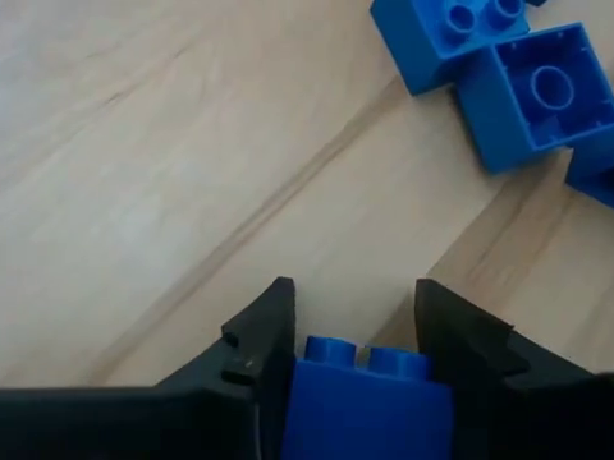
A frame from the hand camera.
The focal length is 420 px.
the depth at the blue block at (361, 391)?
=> Depth: 7.7 centimetres.
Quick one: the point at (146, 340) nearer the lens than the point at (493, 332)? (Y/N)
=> N
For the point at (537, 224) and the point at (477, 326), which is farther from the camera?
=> The farther one is the point at (537, 224).
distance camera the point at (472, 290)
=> The camera is 11.2 centimetres from the point at (472, 290).
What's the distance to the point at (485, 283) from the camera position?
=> Roughly 11.3 centimetres from the viewpoint.
